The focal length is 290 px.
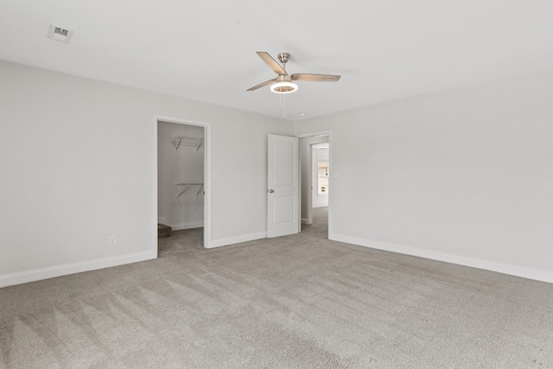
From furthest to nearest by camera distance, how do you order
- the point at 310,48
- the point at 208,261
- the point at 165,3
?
the point at 208,261
the point at 310,48
the point at 165,3

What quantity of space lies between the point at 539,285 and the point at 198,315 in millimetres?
3723

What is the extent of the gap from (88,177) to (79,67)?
1344mm

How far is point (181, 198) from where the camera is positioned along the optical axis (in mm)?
6943

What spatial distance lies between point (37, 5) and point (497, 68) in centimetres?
453

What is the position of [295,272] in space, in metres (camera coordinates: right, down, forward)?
(0.24, 1.11, 3.66)

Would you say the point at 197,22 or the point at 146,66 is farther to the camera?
the point at 146,66

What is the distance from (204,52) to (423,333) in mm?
3181

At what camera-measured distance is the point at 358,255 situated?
4.51 metres

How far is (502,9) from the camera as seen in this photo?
7.10ft

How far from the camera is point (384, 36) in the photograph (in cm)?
257

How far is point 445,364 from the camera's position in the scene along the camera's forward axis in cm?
191

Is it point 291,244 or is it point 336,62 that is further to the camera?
point 291,244

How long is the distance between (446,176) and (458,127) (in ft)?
2.32

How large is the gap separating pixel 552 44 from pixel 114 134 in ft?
16.4

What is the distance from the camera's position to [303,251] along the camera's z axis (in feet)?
15.5

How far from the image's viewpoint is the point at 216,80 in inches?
147

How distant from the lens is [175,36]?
8.35 ft

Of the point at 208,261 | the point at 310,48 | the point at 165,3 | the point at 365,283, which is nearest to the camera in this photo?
the point at 165,3

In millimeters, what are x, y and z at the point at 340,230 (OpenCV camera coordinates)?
(1210, 878, 5504)

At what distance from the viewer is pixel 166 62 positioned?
313cm

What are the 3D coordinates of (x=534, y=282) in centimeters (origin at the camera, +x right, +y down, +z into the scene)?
(297, 112, 341)

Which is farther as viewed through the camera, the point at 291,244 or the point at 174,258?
the point at 291,244
